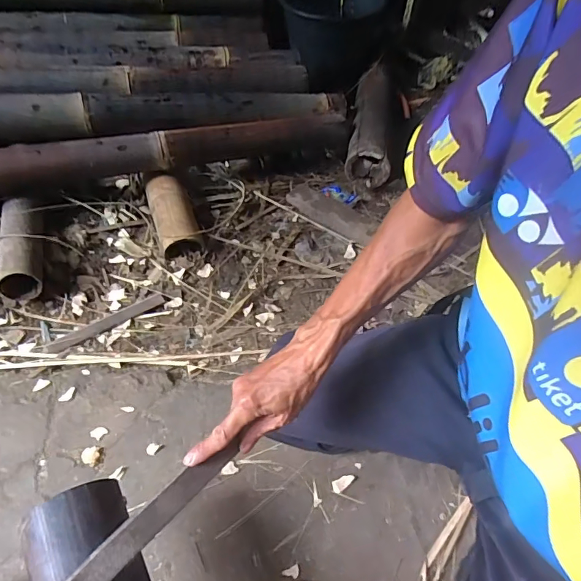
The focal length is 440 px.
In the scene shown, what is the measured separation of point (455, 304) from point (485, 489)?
0.652 ft

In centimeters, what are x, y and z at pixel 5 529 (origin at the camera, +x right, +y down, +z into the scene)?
(-34.2, 28.8, 52.5)

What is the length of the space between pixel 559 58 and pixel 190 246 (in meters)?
0.68

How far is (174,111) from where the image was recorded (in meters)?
0.92

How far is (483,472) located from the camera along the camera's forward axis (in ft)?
1.36

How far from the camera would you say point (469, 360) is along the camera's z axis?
340 mm

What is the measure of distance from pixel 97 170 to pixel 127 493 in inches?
22.11

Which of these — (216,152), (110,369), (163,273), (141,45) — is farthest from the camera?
(141,45)

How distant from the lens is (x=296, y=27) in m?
1.11

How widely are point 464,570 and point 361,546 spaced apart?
130 millimetres

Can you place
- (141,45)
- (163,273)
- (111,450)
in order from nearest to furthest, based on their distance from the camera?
(111,450) → (163,273) → (141,45)

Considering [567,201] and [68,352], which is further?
[68,352]

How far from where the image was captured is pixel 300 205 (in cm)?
95.2

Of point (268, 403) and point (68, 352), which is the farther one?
point (68, 352)

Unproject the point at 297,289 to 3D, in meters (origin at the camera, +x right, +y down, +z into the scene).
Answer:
(0.014, -0.001, 0.835)

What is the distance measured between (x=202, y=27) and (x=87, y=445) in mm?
976

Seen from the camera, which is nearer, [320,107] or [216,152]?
[216,152]

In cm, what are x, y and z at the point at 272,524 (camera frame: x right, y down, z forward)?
(-2.3, 29.8, 54.8)

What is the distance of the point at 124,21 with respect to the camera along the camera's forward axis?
3.466ft

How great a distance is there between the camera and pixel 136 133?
876mm

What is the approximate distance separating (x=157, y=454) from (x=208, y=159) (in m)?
0.59

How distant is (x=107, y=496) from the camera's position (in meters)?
0.41

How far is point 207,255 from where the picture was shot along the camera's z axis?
0.84 m
